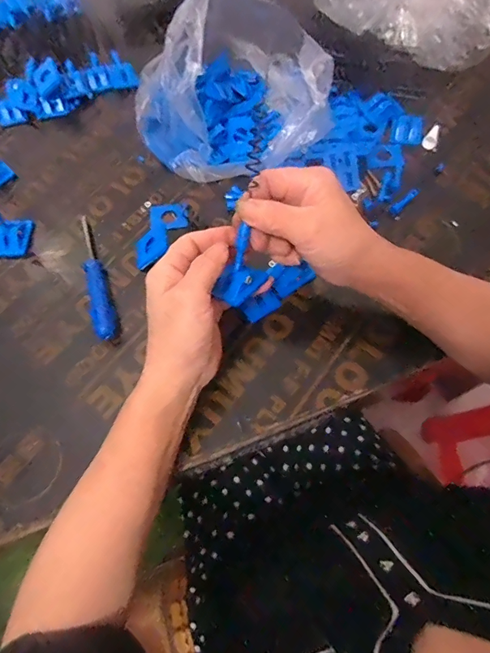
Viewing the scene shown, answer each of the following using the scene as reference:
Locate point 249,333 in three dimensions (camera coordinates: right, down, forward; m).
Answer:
(0.005, 0.006, 0.397)

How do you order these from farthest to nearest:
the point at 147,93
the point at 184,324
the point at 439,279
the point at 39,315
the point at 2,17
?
1. the point at 2,17
2. the point at 147,93
3. the point at 39,315
4. the point at 439,279
5. the point at 184,324

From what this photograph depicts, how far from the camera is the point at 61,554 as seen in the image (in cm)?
29.1

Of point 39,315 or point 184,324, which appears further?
point 39,315

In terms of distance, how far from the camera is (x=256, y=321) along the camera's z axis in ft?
1.31

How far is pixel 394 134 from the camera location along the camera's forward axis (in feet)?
1.59

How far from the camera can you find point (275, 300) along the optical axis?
1.324 ft

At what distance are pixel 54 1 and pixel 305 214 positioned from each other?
1.913ft

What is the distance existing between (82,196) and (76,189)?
0.048 feet

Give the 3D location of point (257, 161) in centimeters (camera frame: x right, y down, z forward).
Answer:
(1.4, -18.1, 45.9)

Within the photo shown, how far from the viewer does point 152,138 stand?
49.1 centimetres

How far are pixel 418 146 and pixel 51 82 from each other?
1.501 feet

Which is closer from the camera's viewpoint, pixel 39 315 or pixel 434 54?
pixel 39 315

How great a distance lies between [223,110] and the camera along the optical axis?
50.2cm

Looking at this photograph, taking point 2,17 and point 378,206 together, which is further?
point 2,17

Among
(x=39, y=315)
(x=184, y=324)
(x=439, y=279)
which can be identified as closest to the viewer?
(x=184, y=324)

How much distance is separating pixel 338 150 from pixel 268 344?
0.764 ft

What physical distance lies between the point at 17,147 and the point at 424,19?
0.53 meters

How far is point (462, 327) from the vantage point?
335 mm

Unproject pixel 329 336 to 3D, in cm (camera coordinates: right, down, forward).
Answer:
(8.0, 1.0, 39.8)

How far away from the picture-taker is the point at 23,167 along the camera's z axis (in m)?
0.51

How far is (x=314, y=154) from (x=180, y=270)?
0.25 metres

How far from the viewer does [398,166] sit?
1.518ft
